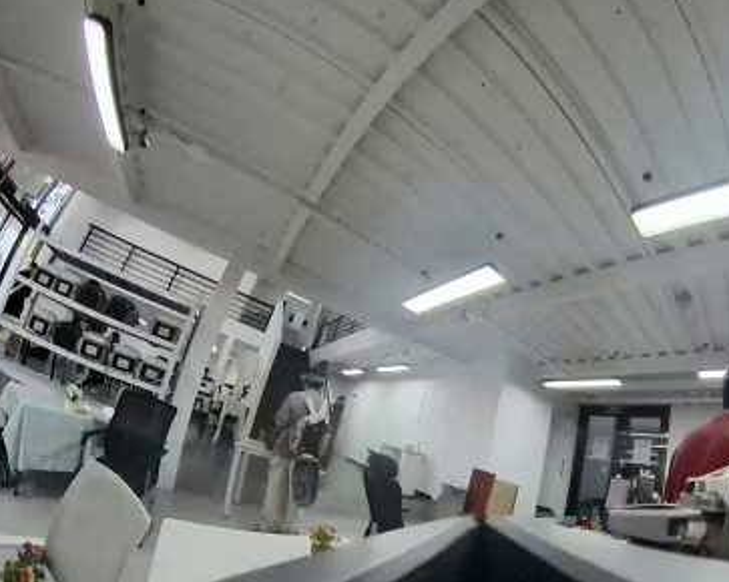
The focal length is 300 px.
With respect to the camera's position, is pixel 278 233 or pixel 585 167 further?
pixel 278 233

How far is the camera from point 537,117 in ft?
4.639

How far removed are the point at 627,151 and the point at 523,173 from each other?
25.46 inches

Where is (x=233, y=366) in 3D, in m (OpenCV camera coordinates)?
(-3.914, 2.034, 8.984)

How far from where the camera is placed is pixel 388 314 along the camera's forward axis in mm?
4517

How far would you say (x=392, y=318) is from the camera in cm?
451.2

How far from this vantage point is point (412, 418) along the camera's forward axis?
5.441 meters

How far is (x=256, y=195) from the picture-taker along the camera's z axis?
10.126 feet

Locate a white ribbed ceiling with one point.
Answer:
(424, 43)

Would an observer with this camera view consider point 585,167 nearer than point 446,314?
Yes

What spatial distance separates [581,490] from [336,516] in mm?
4504

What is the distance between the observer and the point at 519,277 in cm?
265.0

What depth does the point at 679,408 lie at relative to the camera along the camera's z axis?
286.6cm

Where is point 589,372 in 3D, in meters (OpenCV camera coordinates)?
(3.177, 1.058, 3.385)

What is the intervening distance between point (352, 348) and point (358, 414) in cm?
221.0

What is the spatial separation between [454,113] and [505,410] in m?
3.891

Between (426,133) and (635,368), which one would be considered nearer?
(426,133)

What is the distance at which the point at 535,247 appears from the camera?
87.54 inches
